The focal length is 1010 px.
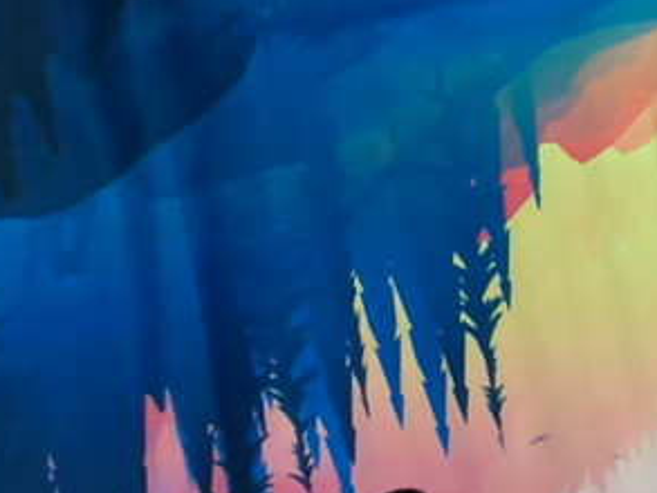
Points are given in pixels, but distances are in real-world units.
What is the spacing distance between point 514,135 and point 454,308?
0.283 ft

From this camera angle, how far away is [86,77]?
1.556ft

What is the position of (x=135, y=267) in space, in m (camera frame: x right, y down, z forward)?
(-0.090, 0.010, 0.485)

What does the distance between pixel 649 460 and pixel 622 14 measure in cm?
21.2

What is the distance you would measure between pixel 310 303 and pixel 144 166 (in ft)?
0.327

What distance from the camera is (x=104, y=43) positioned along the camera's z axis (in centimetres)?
47.2

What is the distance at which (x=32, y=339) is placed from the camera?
492 millimetres

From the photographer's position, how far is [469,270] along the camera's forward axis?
0.477 m

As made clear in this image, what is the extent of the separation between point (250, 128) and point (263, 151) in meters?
0.012

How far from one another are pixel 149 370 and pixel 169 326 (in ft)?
0.079

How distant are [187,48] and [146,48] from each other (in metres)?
0.018

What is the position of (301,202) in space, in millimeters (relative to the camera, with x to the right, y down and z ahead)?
(-13, -20, 478)

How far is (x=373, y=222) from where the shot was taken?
1.564 ft

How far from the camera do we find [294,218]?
479 millimetres

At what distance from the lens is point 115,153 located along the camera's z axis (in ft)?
1.569

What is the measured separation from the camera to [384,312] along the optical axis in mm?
482

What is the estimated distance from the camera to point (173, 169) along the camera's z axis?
1.567 ft

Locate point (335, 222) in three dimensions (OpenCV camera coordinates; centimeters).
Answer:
(0.3, -1.1, 47.8)
